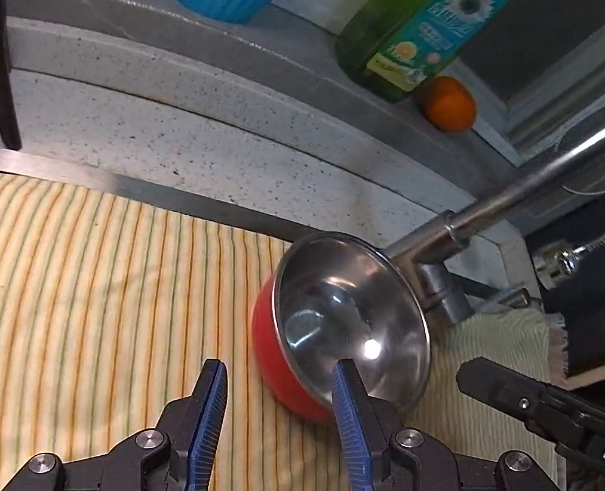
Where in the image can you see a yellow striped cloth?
(18, 284)
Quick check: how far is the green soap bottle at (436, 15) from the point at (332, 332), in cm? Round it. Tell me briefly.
Around 28 cm.
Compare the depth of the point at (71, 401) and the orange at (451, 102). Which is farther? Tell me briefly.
My answer is the orange at (451, 102).
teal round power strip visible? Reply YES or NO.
NO
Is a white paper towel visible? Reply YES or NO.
NO
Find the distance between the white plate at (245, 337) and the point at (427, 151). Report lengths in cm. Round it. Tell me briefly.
I can't see the white plate here.
